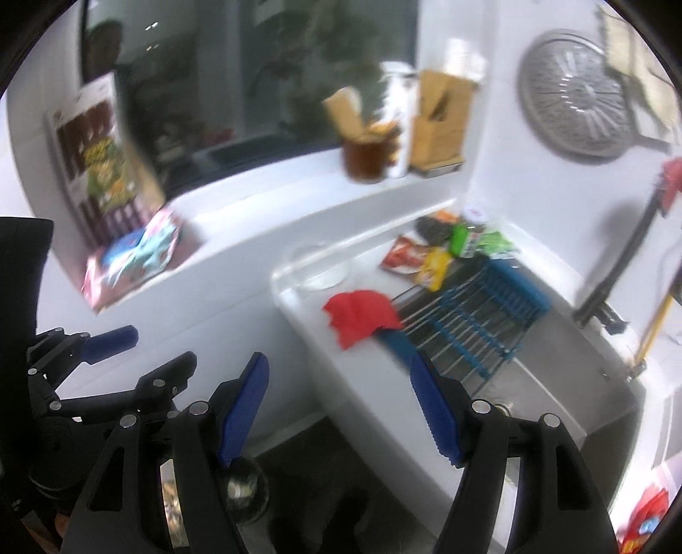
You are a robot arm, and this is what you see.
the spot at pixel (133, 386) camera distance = 15 inches.
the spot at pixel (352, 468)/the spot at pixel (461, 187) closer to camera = The spot at pixel (461, 187).
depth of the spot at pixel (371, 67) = 17 inches.
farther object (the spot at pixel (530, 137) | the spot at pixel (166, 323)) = The spot at pixel (530, 137).
